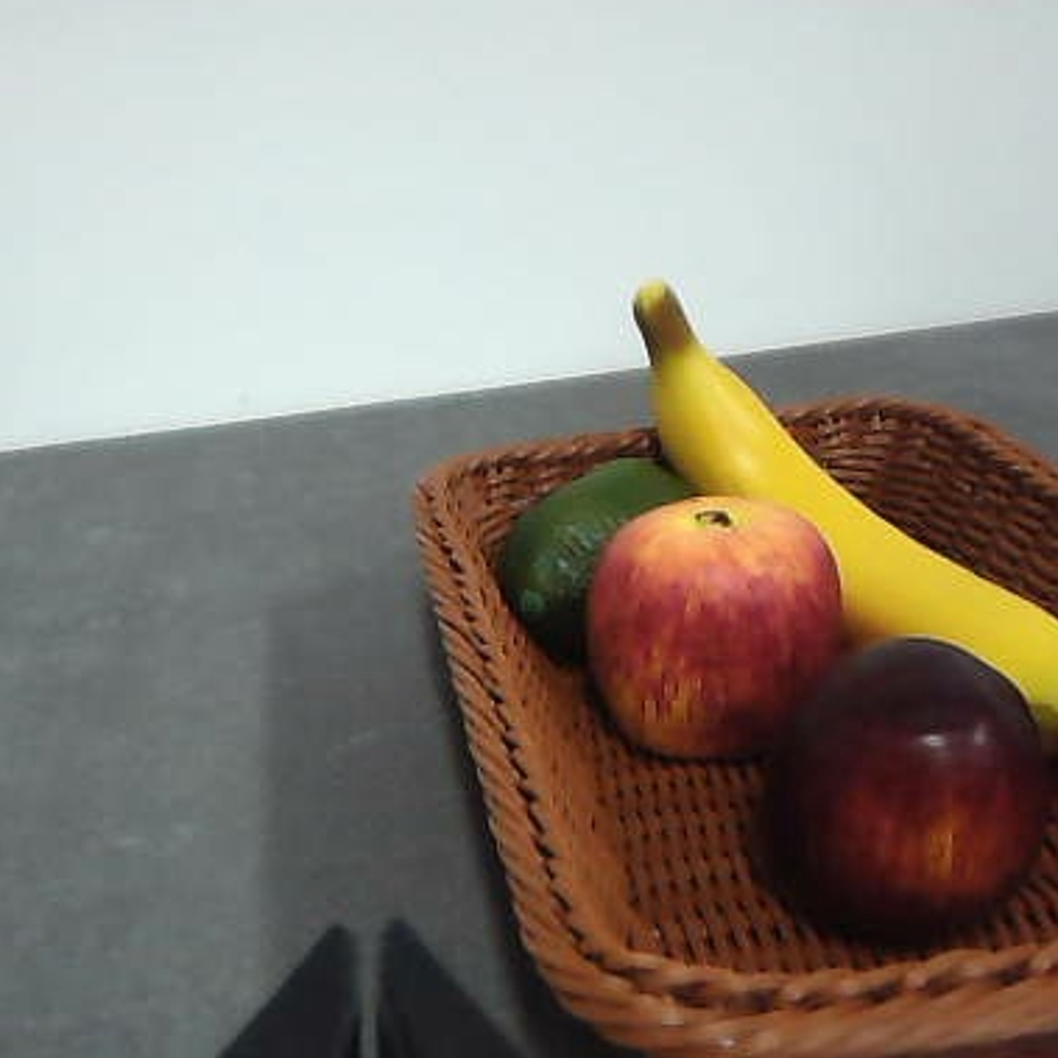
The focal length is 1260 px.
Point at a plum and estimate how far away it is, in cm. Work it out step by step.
Position in the image: (908, 777)
Endpoints: (821, 914), (998, 677)
Size in pixels = √((998 - 821)² + (914 - 677)²) = 296 px
Real size ≈ 6.7 cm
Distance from the camera = focal length × real size / size in pixels = 1260 × 6.7 / 296 = 28.5 cm
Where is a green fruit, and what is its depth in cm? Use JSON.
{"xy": [573, 534], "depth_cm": 39.9}
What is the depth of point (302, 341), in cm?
71.5
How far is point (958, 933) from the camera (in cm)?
28.7
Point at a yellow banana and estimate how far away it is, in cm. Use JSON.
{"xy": [852, 531], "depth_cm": 38.2}
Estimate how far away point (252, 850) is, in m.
0.369
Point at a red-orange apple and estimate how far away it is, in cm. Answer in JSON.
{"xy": [713, 623], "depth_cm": 32.9}
